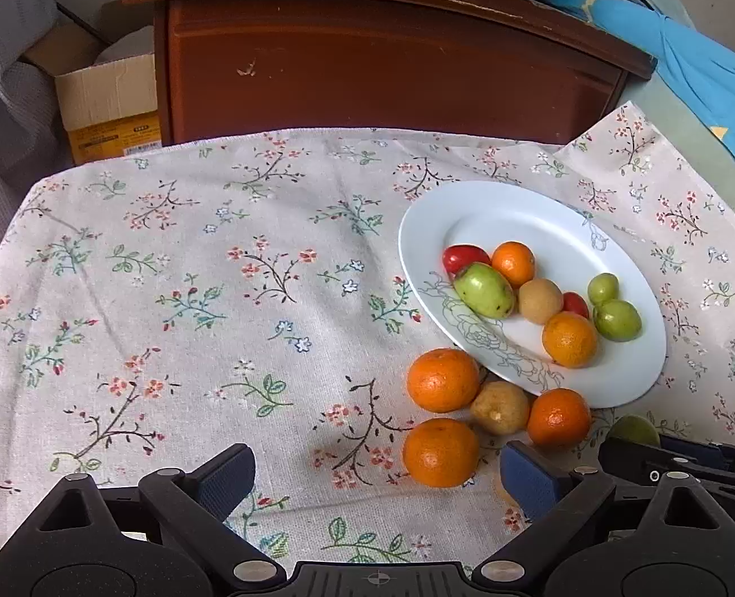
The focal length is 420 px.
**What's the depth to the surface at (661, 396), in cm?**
22.8

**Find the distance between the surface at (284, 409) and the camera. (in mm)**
191

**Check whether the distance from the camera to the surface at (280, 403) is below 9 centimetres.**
no

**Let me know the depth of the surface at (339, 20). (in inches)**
10.9

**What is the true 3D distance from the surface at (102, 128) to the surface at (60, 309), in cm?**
31.1

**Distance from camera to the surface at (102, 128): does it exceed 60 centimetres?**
no

